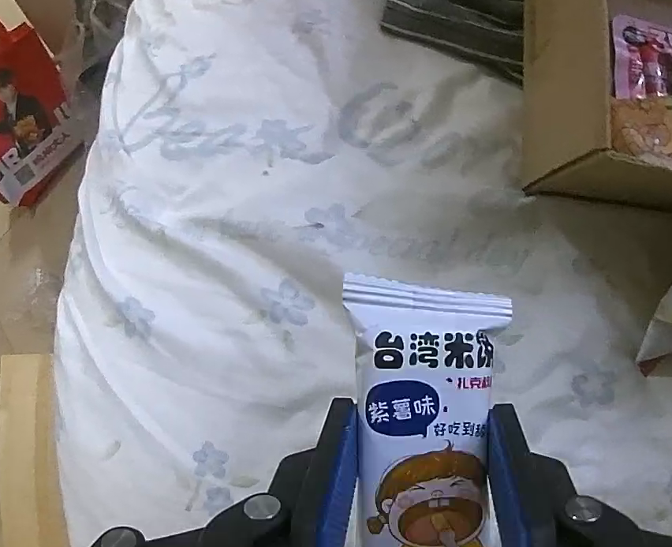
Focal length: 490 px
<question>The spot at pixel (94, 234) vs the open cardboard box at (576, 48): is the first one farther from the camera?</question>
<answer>Yes.</answer>
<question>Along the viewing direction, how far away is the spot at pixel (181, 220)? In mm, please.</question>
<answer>Approximately 232 mm.</answer>
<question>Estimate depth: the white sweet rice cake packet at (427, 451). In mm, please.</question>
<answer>Approximately 106 mm.</answer>
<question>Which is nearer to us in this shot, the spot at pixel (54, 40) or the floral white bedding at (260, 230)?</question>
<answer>The floral white bedding at (260, 230).</answer>
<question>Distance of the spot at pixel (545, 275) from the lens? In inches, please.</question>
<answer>Approximately 8.0 in.</answer>
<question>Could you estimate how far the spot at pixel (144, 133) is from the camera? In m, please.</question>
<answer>Approximately 0.260 m.</answer>
